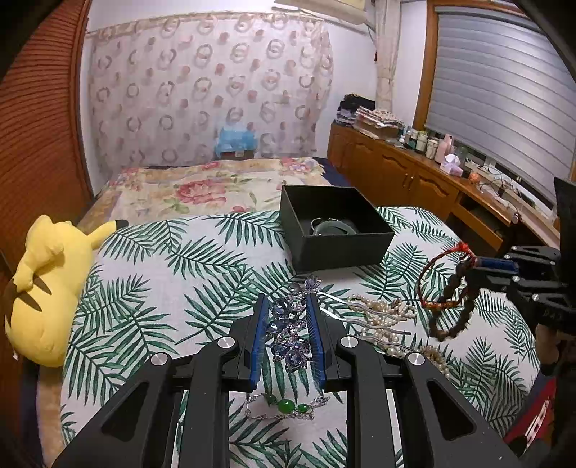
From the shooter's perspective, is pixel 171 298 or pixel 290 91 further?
pixel 290 91

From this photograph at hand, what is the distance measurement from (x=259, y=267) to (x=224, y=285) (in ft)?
0.168

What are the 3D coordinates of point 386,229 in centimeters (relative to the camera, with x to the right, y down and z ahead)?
(13.4, -2.1, 28.1)

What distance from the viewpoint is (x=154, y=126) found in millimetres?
1491

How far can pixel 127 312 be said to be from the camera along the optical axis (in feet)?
0.632

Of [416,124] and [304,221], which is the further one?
[416,124]

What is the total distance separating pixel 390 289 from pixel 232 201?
839 millimetres

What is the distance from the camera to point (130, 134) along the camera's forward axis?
1.434 m

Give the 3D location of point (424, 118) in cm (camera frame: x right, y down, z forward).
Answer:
(122.3, -113.2, 146.4)

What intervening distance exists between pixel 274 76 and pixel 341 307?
210.6 centimetres

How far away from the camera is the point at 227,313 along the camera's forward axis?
8.55 inches

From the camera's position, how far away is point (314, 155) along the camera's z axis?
7.082 feet

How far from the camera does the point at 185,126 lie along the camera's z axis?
1.622 meters

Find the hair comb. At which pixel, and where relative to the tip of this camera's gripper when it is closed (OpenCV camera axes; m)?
[288,331], offset (0.001, 0.020, 0.002)

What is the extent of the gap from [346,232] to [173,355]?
278 millimetres

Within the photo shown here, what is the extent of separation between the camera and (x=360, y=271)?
286mm

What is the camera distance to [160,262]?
257 mm

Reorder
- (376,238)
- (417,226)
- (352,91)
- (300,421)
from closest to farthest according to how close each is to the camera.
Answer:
(300,421) → (376,238) → (417,226) → (352,91)
